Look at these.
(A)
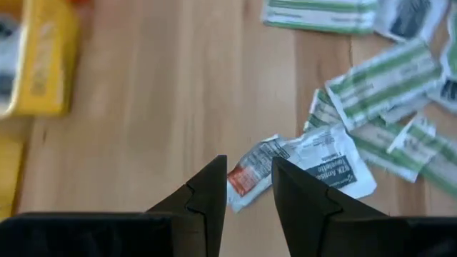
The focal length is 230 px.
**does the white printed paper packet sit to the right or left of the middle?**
Right

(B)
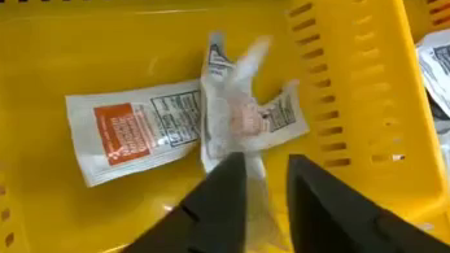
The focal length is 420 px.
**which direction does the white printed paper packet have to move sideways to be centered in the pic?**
Right

